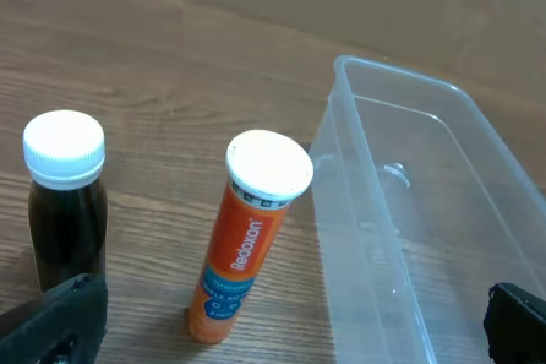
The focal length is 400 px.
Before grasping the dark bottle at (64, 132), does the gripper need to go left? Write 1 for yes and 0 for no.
1
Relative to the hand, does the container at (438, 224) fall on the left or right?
right
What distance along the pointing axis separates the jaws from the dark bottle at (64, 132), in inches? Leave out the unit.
3.0
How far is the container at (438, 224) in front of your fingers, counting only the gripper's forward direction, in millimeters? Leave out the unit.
229
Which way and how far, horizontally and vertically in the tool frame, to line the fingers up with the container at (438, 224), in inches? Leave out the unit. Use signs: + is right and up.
(5.2, -5.7)
